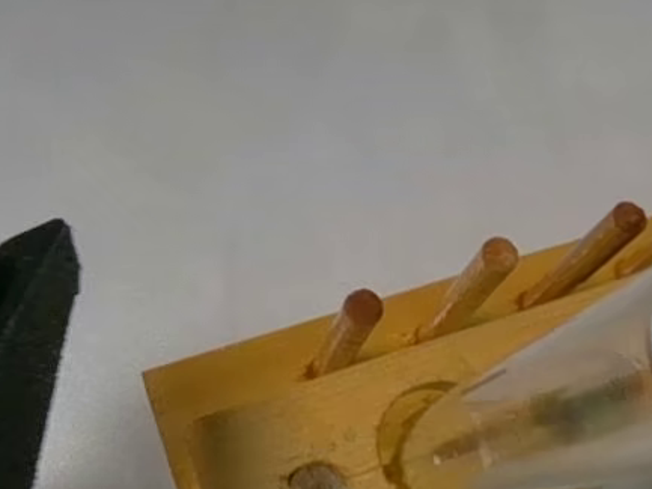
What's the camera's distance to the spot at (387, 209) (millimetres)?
Estimated at 283 millimetres.
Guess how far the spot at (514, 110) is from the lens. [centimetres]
About 30.0 centimetres from the camera.
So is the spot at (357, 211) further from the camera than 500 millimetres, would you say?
no
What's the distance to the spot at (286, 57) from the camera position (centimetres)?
The depth is 29.8 centimetres.
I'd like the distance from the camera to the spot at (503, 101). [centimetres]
About 30.1 centimetres.
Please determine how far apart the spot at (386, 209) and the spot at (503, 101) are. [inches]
Around 2.1 inches.
